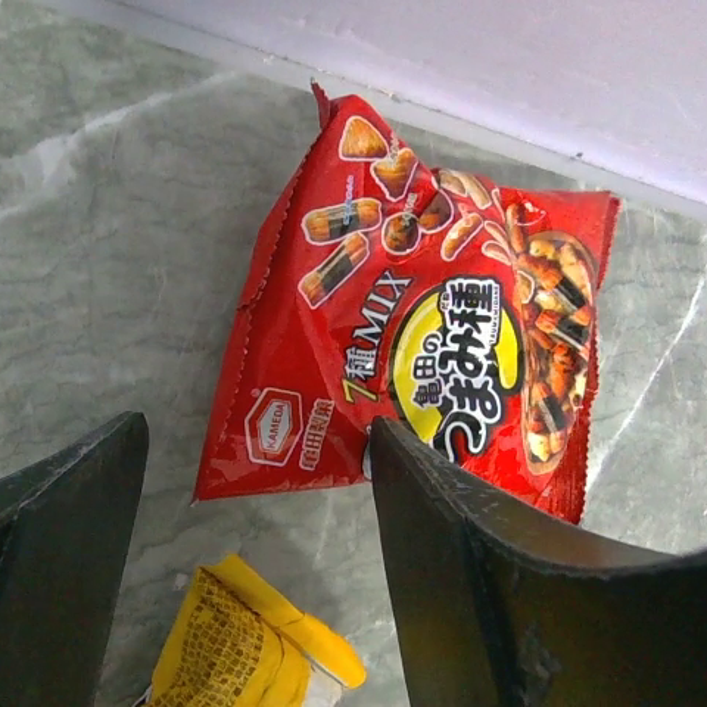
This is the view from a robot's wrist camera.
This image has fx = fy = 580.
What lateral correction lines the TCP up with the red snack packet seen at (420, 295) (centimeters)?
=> Laterally, the red snack packet seen at (420, 295) lies away from the gripper tips by 3.6 cm to the right.
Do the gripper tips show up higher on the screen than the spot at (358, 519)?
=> Yes.
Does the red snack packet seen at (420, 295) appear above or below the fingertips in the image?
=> The red snack packet seen at (420, 295) appears above the fingertips in the image.
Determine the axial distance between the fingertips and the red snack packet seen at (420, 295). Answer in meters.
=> Along the tool axis, the red snack packet seen at (420, 295) sits beyond the tool tip by 0.029 m.
